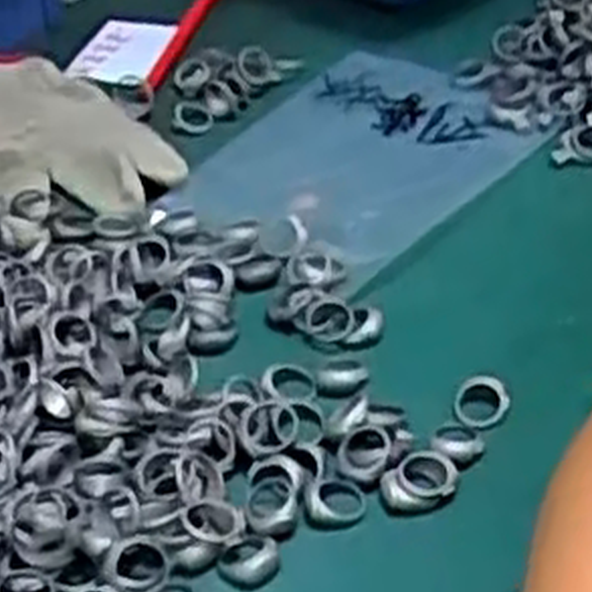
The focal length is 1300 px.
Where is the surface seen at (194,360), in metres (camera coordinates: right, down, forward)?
(-0.043, 0.027, 0.548)

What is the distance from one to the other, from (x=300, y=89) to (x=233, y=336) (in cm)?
22.6

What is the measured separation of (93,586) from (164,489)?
5.6 centimetres

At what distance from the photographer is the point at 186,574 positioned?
0.469 m

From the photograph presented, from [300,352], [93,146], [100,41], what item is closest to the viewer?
[300,352]

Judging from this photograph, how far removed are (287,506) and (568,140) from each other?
0.923 feet

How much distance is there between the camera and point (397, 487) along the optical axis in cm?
49.0

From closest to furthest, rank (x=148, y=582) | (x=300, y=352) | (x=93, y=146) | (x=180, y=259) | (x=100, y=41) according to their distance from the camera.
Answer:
(x=148, y=582) < (x=300, y=352) < (x=180, y=259) < (x=93, y=146) < (x=100, y=41)

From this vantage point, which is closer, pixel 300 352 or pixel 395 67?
pixel 300 352

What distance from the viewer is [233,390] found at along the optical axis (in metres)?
0.526

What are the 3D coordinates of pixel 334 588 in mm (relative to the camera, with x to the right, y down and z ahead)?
(14, 105, 463)

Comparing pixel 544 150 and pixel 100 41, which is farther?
pixel 100 41

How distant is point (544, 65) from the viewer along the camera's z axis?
0.713 meters

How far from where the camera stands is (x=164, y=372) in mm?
553

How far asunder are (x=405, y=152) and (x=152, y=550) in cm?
29.5

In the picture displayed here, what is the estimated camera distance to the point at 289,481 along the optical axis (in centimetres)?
49.4

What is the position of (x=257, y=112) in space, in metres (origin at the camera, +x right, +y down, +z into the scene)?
(-0.022, -0.104, 0.743)

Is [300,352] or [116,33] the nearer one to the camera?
[300,352]

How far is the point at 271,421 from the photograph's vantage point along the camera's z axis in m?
0.519

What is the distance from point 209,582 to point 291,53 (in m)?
0.397

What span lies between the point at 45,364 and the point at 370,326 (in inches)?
5.52

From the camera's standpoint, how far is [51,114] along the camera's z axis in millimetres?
761

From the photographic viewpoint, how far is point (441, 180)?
0.654 m
